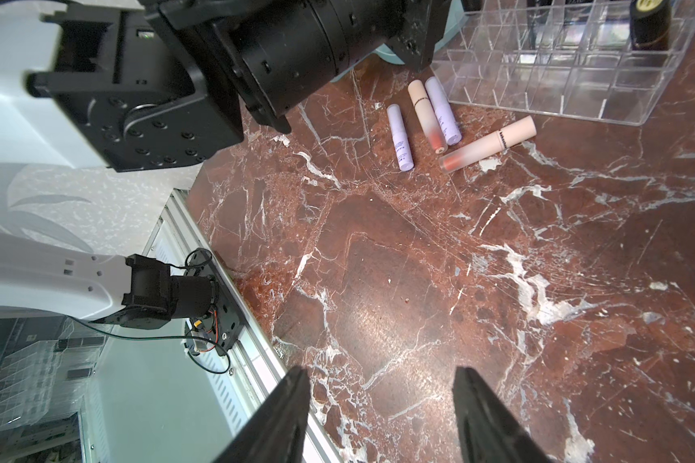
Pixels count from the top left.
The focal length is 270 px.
which direction should the robot hand go, and how much, to face the organizer near (552, 60) straight on
Tell me briefly. Move 165 mm to the right and 100 mm up to align with the organizer near (552, 60).
Along the direction of approach, how far does the organizer near (552, 60) lie ahead of the tips? Tell me briefly. Approximately 240 mm.
